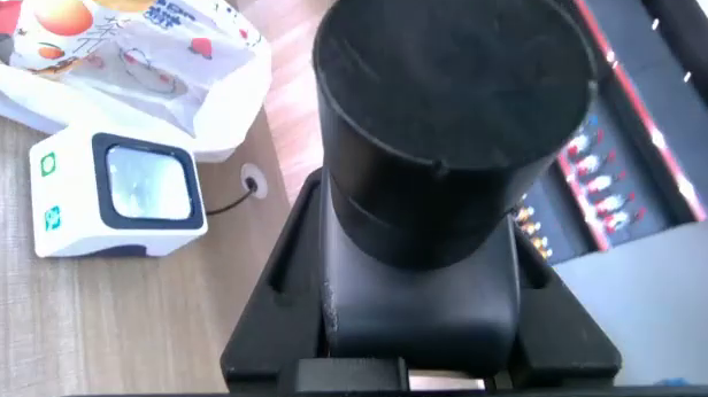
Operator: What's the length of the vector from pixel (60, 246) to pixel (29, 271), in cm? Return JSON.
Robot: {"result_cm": 2.4}
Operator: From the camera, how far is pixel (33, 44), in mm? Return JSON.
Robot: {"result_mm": 307}
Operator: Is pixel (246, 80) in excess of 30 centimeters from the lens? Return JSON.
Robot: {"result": true}
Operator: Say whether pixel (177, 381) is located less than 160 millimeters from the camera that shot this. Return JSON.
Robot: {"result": false}
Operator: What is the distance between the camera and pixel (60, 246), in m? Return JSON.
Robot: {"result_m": 0.272}
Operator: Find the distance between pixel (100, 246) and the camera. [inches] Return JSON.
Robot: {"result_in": 11.5}
